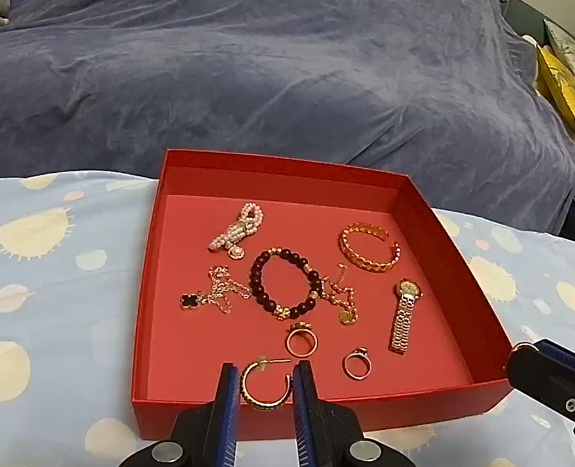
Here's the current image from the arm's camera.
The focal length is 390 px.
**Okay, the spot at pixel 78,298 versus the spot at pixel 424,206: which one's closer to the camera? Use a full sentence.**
For the spot at pixel 78,298 versus the spot at pixel 424,206, closer to the camera is the spot at pixel 78,298.

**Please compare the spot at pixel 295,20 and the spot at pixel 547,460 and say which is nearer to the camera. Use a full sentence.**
Depth-wise, of the spot at pixel 295,20 and the spot at pixel 547,460, the nearer is the spot at pixel 547,460.

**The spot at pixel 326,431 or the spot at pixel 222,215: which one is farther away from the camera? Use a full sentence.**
Checking the spot at pixel 326,431 against the spot at pixel 222,215, the farther from the camera turns out to be the spot at pixel 222,215.

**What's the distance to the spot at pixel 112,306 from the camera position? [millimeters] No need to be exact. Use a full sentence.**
The range from the camera to the spot at pixel 112,306 is 250 millimetres.

